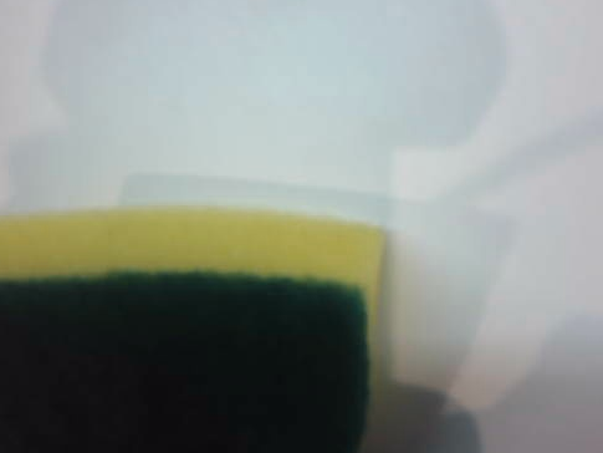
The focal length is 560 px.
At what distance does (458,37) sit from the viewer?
0.09m

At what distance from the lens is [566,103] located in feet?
0.27

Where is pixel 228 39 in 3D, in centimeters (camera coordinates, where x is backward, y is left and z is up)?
(-10.4, 1.3, 3.4)

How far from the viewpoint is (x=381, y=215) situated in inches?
3.74

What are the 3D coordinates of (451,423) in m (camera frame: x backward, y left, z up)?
(-0.093, -0.025, -0.033)

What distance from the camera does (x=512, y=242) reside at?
0.286 ft

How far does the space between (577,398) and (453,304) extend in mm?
23

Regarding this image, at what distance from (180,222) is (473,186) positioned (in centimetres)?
5.4

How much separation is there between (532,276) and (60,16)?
0.341 feet

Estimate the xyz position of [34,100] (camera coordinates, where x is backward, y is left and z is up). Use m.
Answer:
(-0.123, 0.057, 0.027)

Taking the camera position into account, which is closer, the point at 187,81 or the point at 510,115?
the point at 510,115

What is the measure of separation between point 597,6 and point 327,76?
1.62 inches

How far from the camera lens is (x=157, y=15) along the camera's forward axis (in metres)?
0.11

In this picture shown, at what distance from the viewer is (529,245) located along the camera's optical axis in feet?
0.28

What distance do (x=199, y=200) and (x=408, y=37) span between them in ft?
0.16

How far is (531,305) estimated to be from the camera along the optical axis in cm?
8.7

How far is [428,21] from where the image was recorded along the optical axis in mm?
90

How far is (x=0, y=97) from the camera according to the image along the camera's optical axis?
12.7cm

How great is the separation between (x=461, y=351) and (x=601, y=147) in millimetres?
37

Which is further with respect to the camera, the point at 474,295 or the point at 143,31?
the point at 143,31

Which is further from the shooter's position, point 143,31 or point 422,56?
point 143,31
